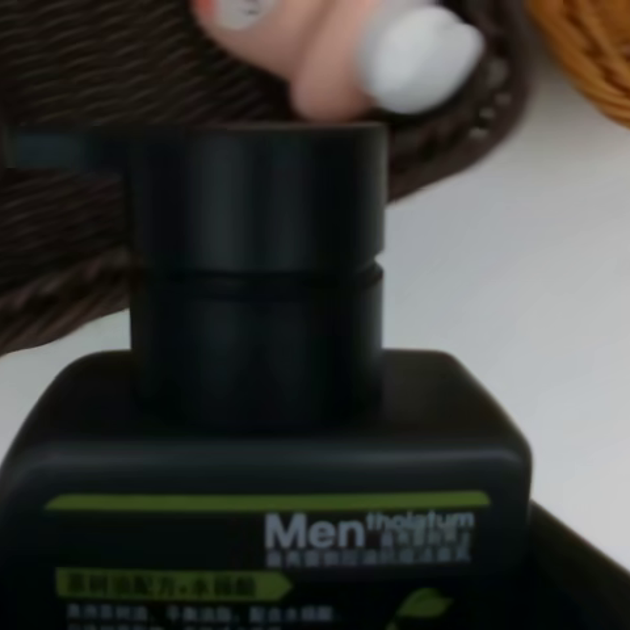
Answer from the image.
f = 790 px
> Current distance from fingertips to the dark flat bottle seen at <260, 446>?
roughly 34 millimetres
